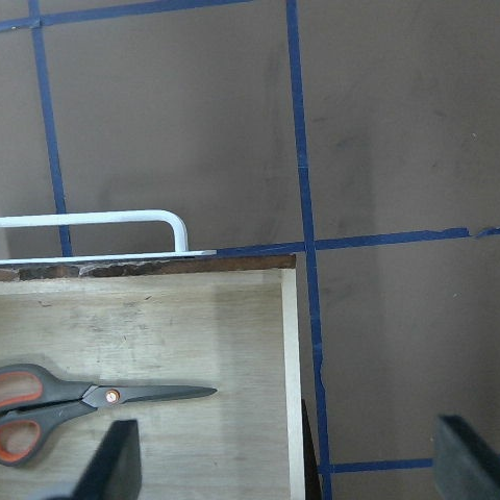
* **the dark blade seen at [102, 396] depth along approach from the fingertips:** 21.3 centimeters.
